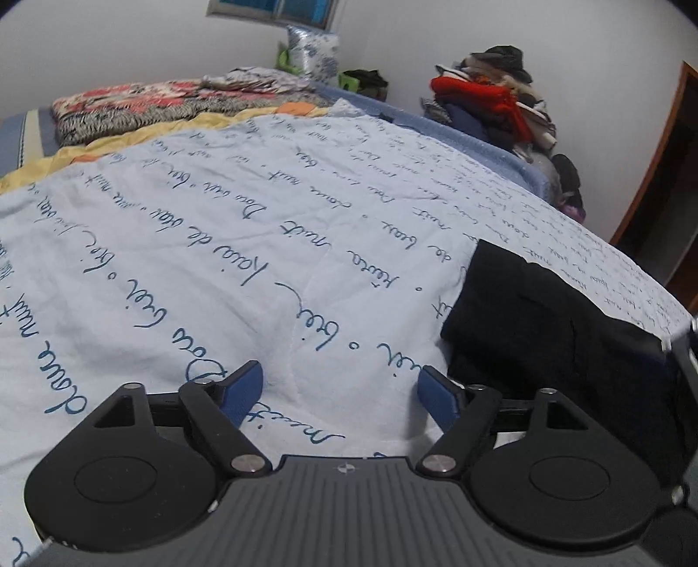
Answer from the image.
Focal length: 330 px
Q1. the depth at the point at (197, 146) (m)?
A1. Approx. 0.37 m.

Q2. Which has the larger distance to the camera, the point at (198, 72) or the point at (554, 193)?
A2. The point at (554, 193).

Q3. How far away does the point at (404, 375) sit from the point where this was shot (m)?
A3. Approx. 0.17 m.

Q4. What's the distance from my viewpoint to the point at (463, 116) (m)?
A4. Approx. 1.64 m.

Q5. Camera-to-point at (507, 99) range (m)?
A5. Approx. 1.51 m.

